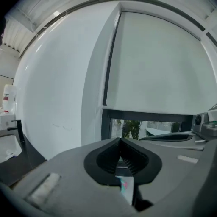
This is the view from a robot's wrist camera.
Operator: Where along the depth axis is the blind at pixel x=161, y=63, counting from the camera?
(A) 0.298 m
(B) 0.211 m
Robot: A
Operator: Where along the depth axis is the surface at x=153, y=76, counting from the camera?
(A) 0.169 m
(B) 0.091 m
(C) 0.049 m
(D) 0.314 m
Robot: D
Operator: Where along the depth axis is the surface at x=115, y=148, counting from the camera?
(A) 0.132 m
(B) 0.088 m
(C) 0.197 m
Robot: B
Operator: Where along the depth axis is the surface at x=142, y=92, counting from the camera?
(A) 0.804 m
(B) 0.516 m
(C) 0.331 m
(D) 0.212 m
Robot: C
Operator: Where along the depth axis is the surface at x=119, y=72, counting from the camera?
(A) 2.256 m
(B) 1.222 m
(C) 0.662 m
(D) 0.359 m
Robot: D
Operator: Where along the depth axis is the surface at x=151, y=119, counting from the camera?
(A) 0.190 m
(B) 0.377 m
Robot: B
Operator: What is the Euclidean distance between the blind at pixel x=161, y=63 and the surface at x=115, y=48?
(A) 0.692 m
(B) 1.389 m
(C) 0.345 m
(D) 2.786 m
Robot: C
